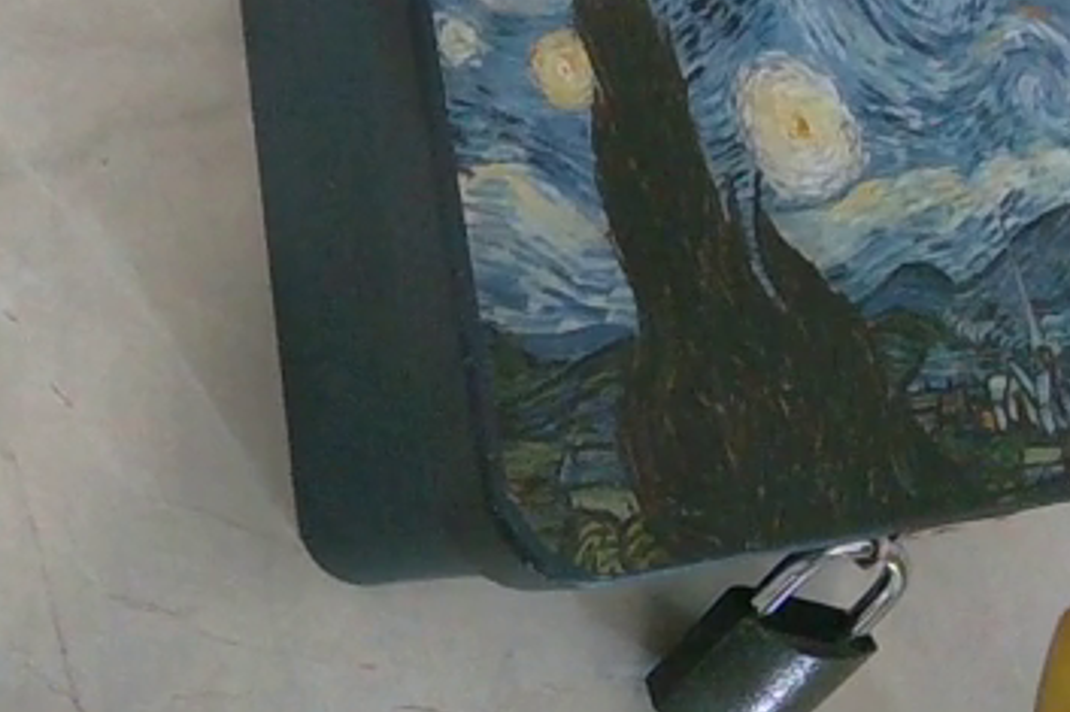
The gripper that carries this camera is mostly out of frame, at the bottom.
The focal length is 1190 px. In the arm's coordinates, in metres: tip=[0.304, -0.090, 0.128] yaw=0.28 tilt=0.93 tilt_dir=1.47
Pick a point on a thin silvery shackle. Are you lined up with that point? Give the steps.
Thin silvery shackle: at (786, 580)
Spot straight below the gripper: (119, 691)
Gap right in the image ≈ 0.102 m
Gap up in the image ≈ 0.018 m
Image right, in the arm's axes = (cos(yaw), sin(yaw)) = (cos(0.28), sin(0.28)) = (0.961, 0.276)
Image up, in the arm's axes = (-sin(yaw), cos(yaw)) = (-0.276, 0.961)
Move = gap right × image right + gap up × image up = 0.102 × (0.961, 0.276) + 0.018 × (-0.276, 0.961) = (0.093, 0.045) m
Target = tip + move = (0.304, -0.090) + (0.093, 0.045) = (0.397, -0.045) m
Distance to move = √(0.093² + 0.045²) = 0.103 m
Lined up (within 0.02 m)? 0.103 ≥ 0.02, so no
